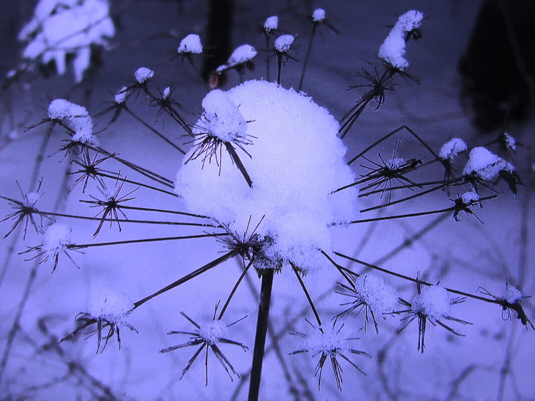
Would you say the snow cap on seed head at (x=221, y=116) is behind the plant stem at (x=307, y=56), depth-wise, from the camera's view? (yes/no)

no

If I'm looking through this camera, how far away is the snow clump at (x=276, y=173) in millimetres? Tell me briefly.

Somewhere near 161 millimetres.

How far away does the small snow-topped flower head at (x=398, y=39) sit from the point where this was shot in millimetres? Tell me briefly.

Approximately 173 millimetres.

